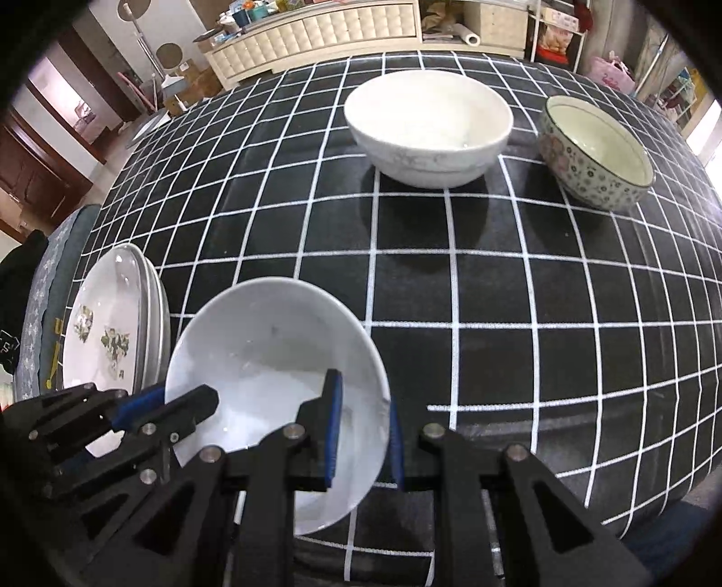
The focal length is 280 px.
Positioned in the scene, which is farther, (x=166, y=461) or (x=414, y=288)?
(x=414, y=288)

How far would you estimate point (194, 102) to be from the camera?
1.081 m

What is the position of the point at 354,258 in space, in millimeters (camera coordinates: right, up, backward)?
(-4, 31, -172)

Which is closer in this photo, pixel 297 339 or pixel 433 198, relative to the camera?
pixel 297 339

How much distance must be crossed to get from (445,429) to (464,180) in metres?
0.142

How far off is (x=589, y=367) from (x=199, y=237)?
311 mm

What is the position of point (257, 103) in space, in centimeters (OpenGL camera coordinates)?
(-13.8, 26.9, -27.3)

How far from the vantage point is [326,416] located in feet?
0.281

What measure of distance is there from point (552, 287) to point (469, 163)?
91 mm

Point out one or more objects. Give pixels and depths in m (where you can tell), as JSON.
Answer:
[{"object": "white bowl", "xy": [429, 136], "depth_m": 0.182}, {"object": "flowered bowl", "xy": [596, 154]}]

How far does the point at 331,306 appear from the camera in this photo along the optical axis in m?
0.109

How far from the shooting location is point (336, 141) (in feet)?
0.697

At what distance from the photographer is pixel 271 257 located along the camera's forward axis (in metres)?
0.185

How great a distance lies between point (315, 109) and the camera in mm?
239

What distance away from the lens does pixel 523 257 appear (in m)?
0.152

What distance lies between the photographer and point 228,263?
7.53 inches

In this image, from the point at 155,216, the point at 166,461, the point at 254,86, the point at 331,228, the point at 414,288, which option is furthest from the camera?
the point at 254,86

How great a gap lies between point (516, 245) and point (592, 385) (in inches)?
4.05
